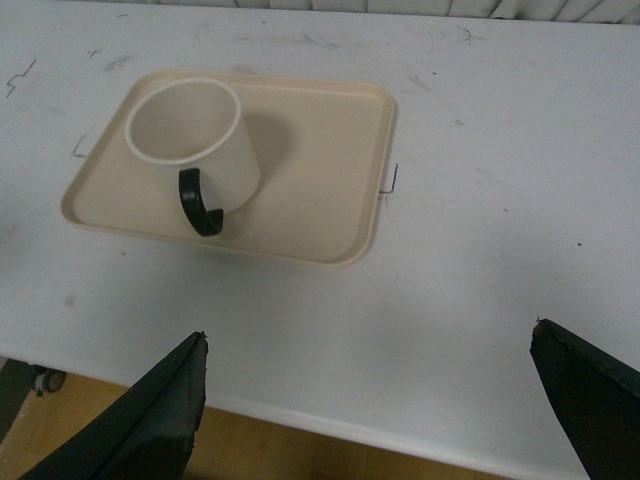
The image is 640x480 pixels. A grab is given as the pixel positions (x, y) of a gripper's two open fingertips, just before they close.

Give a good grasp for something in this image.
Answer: [[168, 194], [259, 134]]

